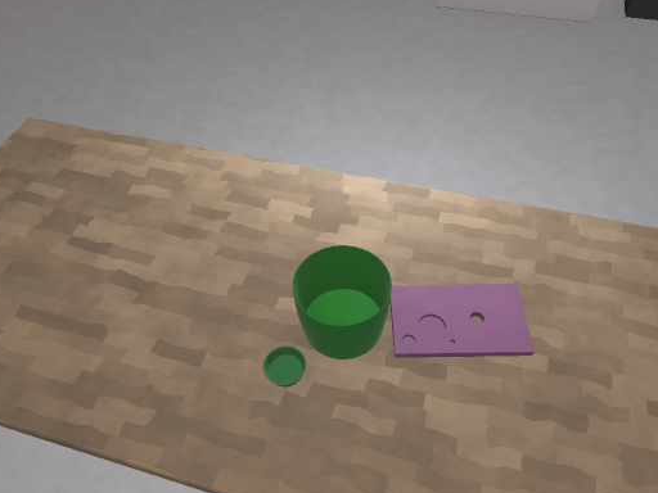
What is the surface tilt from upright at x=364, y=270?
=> 3°.
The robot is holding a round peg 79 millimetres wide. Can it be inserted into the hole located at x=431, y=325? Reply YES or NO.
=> NO.
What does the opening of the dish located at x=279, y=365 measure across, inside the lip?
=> 54 millimetres.
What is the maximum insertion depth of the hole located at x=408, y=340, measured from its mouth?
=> 6 millimetres.
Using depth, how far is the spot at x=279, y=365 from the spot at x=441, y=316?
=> 240 millimetres.
